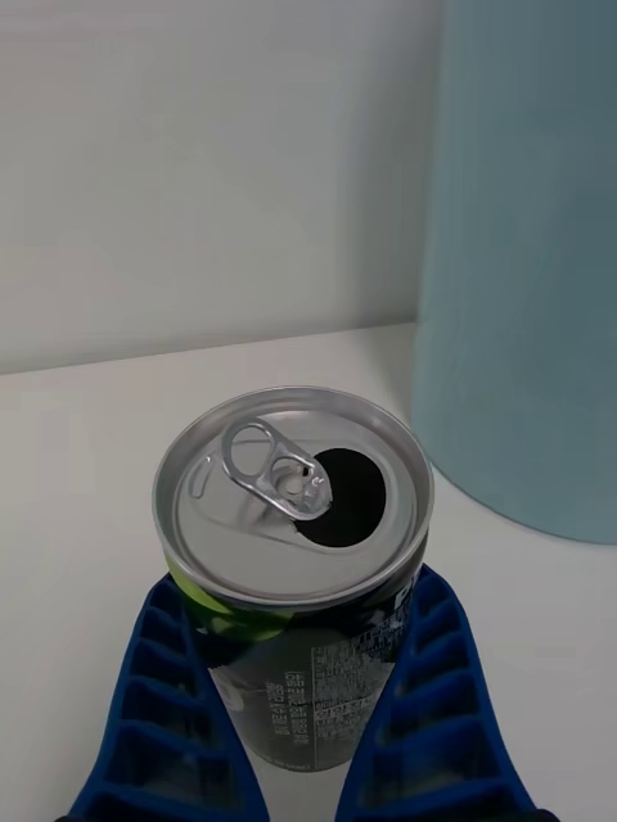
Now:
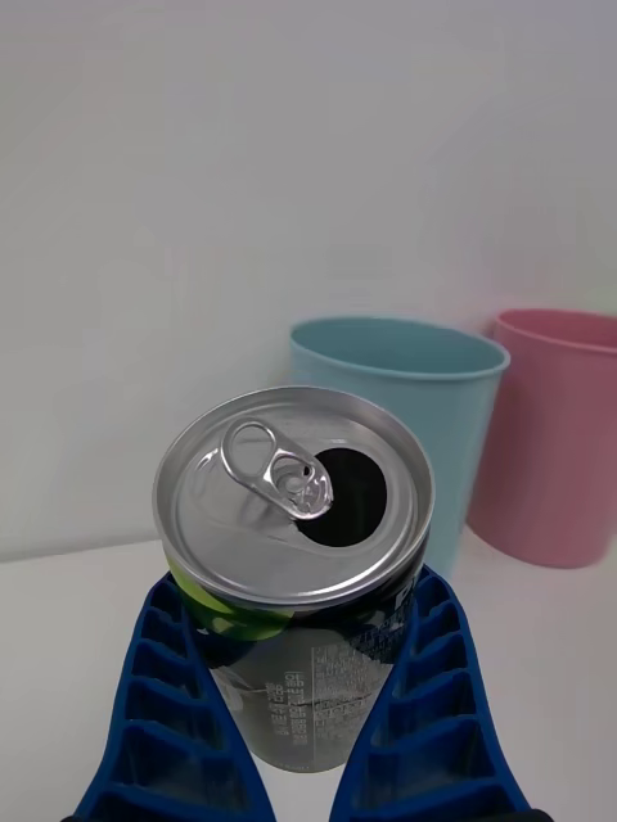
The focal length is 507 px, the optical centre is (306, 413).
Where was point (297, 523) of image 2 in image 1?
moved
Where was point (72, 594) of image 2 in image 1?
[70, 427]
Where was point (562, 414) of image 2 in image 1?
out of view
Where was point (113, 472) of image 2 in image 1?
[115, 227]
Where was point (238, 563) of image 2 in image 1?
moved
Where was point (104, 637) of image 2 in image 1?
[103, 503]
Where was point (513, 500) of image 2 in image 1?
out of view
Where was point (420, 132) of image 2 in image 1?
out of view
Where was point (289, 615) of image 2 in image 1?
moved
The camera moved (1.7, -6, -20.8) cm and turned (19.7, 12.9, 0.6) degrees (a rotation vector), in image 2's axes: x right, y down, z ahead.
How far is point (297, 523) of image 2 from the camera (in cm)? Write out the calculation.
In image 1: it moved, so can't triangulate
Depth by eye: about 10.3 cm
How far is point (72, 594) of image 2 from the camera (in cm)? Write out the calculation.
In image 1: (70, 427)
Lens distortion: small
With the camera's turn undone = (70, 427) rotated by (-19.7, -12.9, -0.6) degrees = (-116, 632)
Disparity in x = -116 - 72 = -188 px
Pixels from centre = -116 - 306 = -422 px
Depth = (focal length * move right - pixels from centre * move ahead) / disparity = (507 * 1.7 - (-422) * (-20.8)) / (-188) = (861.9 - 8777.6) / (-188) = -7915.7 / (-188) = 42.1 cm
